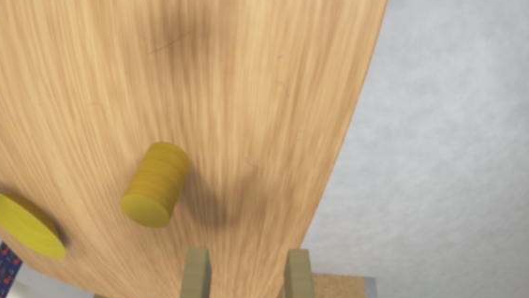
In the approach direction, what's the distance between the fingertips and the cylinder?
57 mm.

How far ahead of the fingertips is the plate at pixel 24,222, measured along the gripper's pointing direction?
136 mm.

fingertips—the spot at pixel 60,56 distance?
173 mm.

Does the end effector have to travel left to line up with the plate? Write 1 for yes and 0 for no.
1

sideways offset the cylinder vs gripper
Left: 57 mm.

